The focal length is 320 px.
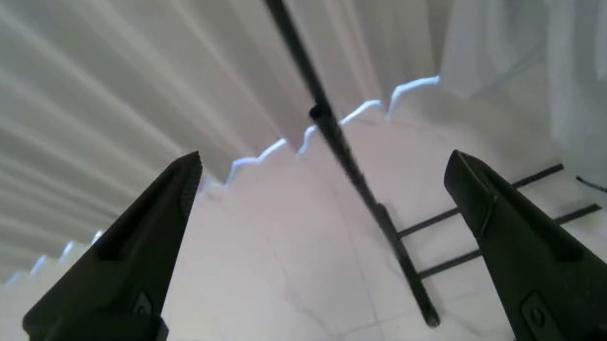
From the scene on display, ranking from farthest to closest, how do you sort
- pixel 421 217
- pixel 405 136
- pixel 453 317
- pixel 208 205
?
pixel 208 205 → pixel 405 136 → pixel 421 217 → pixel 453 317

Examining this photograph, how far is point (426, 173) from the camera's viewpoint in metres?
1.148

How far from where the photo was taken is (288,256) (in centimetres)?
118.6

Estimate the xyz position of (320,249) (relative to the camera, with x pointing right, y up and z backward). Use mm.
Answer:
(62, -283, -1152)

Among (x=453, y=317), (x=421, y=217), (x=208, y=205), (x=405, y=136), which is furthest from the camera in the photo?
(x=208, y=205)

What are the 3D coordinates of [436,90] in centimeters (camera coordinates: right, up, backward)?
(53.8, 32.4, -130.7)

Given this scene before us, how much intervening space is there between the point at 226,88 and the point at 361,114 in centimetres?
58.2

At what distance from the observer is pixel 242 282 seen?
1199mm

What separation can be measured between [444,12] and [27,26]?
1.258 meters

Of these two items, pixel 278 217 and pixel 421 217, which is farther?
pixel 278 217

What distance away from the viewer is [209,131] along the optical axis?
130.9cm

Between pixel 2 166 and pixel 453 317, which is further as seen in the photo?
pixel 2 166

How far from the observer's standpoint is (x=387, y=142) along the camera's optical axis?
4.185 ft

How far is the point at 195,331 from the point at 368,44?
3.982ft

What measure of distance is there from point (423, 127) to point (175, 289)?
117.5 cm

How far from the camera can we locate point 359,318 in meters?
0.991

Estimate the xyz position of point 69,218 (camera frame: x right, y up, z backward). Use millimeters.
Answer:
(-1039, -215, -1396)

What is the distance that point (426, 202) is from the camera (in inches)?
43.13

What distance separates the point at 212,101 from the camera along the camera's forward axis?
1188 mm

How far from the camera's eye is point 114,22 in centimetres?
88.8

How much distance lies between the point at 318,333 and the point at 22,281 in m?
1.641

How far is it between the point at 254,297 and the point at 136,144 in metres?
0.722

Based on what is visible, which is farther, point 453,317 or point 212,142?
point 212,142
